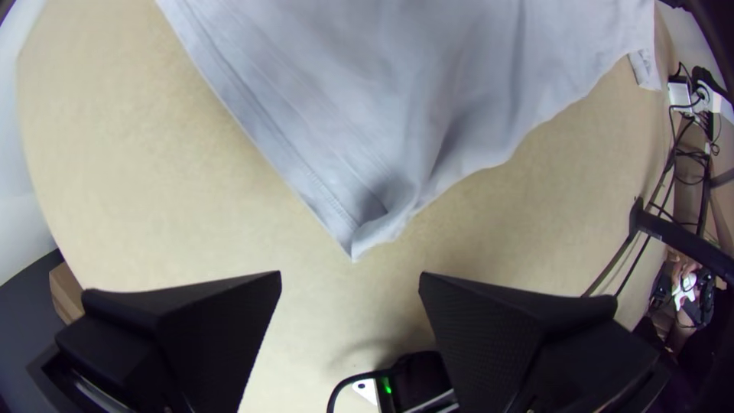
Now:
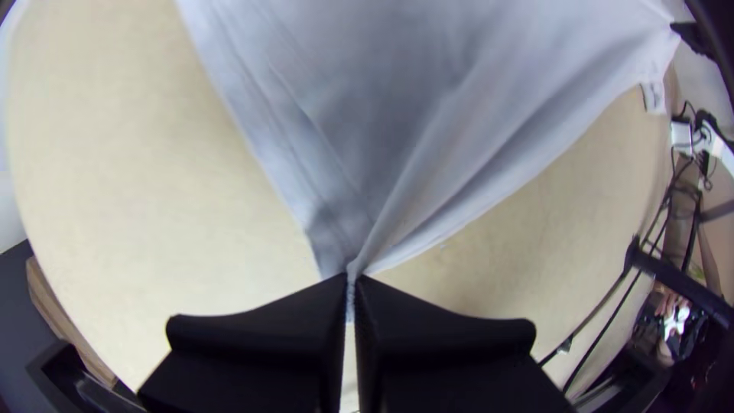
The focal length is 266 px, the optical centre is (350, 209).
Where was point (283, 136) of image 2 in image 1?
[268, 121]
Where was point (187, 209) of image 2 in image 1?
[194, 192]
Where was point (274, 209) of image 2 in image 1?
[266, 184]
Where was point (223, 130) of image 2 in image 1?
[219, 122]
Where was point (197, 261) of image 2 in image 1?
[205, 237]
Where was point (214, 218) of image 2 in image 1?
[217, 196]
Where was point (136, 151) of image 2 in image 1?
[148, 148]
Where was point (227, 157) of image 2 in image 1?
[224, 144]
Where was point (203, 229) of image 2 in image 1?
[209, 207]
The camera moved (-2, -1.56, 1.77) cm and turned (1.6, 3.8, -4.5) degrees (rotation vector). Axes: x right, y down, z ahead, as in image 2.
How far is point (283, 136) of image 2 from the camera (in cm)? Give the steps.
Match in image 1: (268, 121)
Lens distortion: too large to triangulate
Estimated depth ≈ 12.3 cm
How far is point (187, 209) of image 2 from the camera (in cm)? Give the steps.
Match in image 1: (194, 192)
Lens distortion: too large to triangulate
Estimated depth ≈ 12.6 cm
